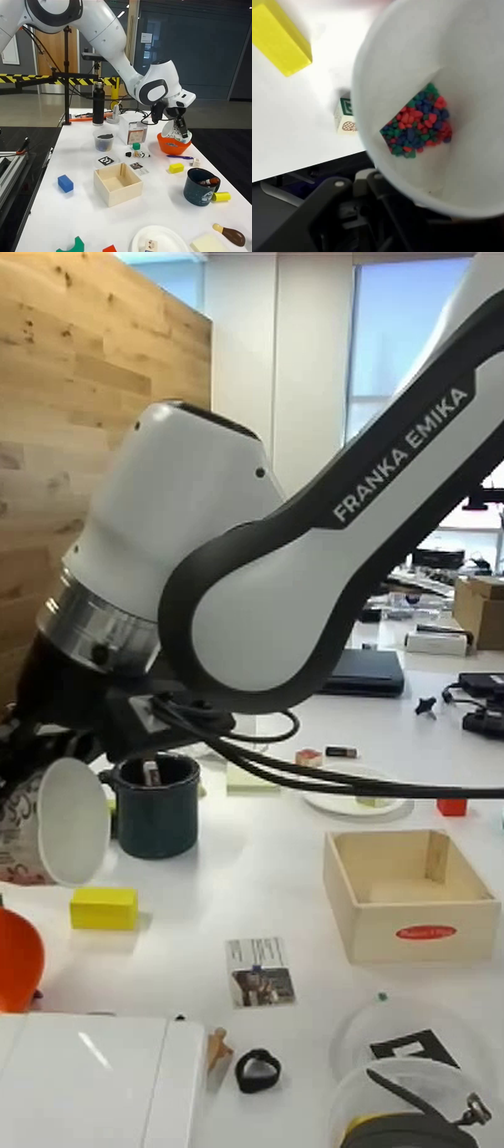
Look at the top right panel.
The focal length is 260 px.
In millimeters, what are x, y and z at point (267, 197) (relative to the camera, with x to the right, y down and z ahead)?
(-363, 236, 850)

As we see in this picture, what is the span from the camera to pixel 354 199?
0.111 metres

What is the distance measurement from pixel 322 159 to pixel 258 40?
0.672ft

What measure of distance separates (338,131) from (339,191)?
7.65 inches

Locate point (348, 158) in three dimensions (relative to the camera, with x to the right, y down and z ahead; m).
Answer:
(-0.179, 0.191, 1.541)

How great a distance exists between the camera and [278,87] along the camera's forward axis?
271 millimetres

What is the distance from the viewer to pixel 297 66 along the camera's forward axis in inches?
8.92

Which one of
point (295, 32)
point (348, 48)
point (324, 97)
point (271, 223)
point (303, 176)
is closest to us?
point (295, 32)

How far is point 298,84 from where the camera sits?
0.902 feet

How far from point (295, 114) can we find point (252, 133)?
2.32 inches

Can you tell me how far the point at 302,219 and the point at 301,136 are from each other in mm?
254

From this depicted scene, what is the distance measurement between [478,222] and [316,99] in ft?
0.782

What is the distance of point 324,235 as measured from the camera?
0.095 meters

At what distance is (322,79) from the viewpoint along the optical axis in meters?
0.278

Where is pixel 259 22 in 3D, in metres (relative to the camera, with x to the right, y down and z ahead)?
(-0.089, -0.078, 0.194)

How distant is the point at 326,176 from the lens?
1593mm

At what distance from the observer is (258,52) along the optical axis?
24.0cm

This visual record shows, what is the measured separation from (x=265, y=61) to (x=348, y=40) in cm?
8.1

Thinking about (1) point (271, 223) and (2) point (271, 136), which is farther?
(1) point (271, 223)

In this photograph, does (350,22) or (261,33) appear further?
(350,22)

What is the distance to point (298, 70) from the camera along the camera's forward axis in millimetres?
229

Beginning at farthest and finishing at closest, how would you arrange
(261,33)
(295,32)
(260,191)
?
(260,191)
(295,32)
(261,33)

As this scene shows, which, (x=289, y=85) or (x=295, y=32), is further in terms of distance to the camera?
(x=289, y=85)
